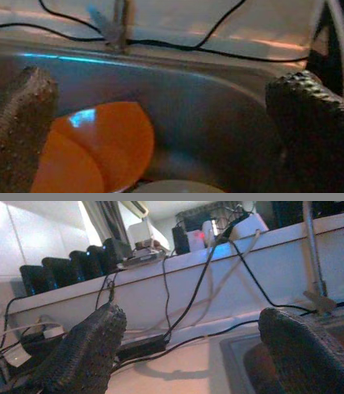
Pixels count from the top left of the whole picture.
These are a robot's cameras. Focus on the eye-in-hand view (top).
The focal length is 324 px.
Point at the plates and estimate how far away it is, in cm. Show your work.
Position in the image: (101, 152)
Opposite edges: (91, 156), (148, 117)
Span in the image = √((148 − 91)² + (156 − 117)²) = 69 px
Physical span ≈ 11.0 cm
Depth = focal length × physical span ÷ span in the image = 324 × 11.0 ÷ 69 = 51.7 cm
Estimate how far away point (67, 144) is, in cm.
51.4
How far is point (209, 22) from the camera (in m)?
0.610
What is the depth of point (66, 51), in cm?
55.6
